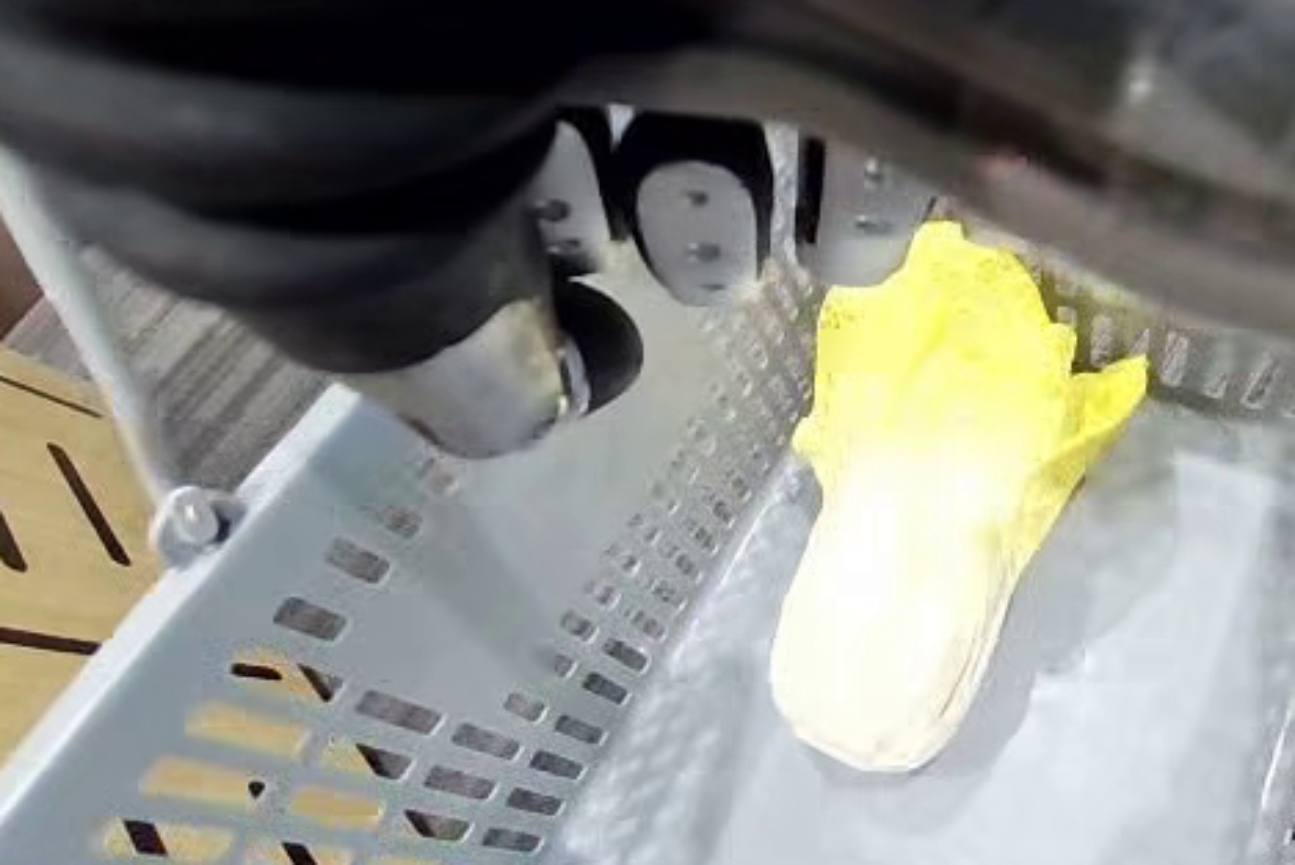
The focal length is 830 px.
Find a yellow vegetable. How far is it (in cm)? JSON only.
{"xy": [948, 438], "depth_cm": 29.2}
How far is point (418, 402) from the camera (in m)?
0.091
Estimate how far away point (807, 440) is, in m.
0.320
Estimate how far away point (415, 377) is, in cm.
8.7
